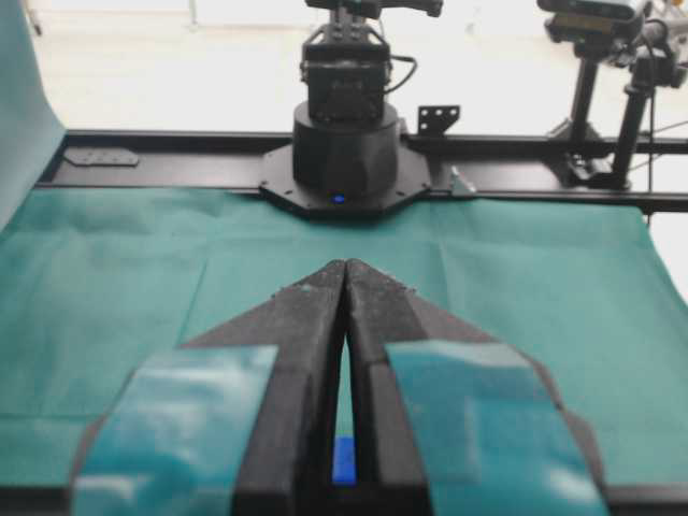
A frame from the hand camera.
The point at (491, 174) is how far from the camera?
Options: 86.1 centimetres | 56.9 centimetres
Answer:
86.1 centimetres
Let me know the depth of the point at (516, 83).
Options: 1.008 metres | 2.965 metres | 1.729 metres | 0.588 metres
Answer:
2.965 metres
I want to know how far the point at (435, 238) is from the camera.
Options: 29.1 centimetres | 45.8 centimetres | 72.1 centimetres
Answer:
72.1 centimetres
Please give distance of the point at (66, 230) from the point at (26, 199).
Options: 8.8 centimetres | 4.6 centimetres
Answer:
8.8 centimetres
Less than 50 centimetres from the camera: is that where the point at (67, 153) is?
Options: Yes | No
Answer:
No
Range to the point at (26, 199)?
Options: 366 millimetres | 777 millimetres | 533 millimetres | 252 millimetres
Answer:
777 millimetres
